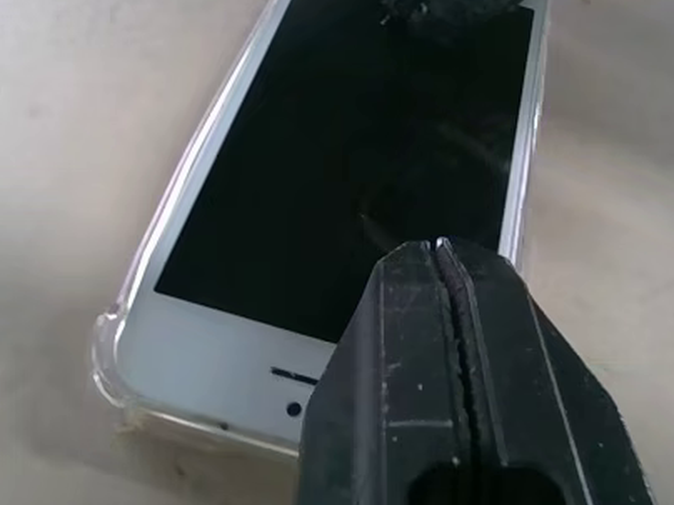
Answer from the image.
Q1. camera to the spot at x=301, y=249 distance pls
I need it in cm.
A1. The camera sees the spot at x=301, y=249 at a depth of 10.5 centimetres.

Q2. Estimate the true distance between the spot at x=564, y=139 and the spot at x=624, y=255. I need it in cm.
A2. The Euclidean distance from the spot at x=564, y=139 to the spot at x=624, y=255 measures 2.8 centimetres.

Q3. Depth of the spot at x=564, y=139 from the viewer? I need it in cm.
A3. The spot at x=564, y=139 appears at a camera distance of 13.2 centimetres.

